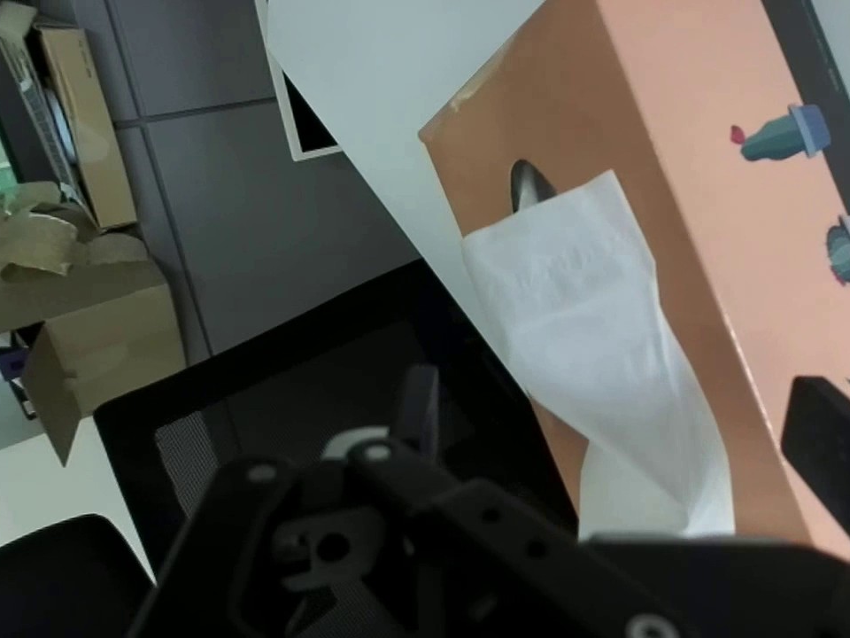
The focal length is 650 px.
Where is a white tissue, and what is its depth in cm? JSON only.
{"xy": [597, 345], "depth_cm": 18.1}
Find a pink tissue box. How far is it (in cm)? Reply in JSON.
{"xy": [712, 258], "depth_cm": 19.5}
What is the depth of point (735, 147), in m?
0.211
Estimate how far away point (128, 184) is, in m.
1.191
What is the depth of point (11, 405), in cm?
142.3
